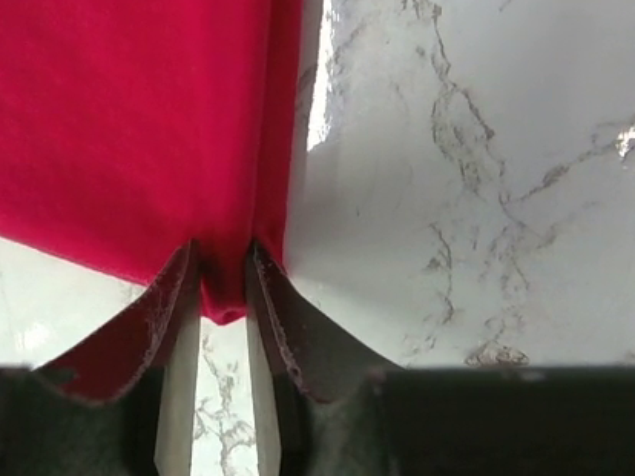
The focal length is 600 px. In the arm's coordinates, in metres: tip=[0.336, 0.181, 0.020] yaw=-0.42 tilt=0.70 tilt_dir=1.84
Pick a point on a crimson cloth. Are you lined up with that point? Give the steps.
Crimson cloth: pixel (23, 17)
Where the gripper would land if lowered straight down: (222, 260)
Error right in the picture ≈ -0.058 m
Error up in the picture ≈ 0.056 m
Picture right, in the arm's axes = (cos(yaw), sin(yaw)) = (cos(-0.42), sin(-0.42)) = (0.913, -0.408)
Picture up, in the arm's axes = (-sin(yaw), cos(yaw)) = (0.408, 0.913)
Move = error right × picture right + error up × picture up = -0.058 × (0.913, -0.408) + 0.056 × (0.408, 0.913) = (-0.030, 0.075) m
Target = tip + move = (0.336, 0.181) + (-0.030, 0.075) = (0.306, 0.256) m
Distance to move = √((-0.030)² + 0.075²) = 0.081 m
Lined up (within 0.02 m)? 0.081 ≥ 0.02, so no
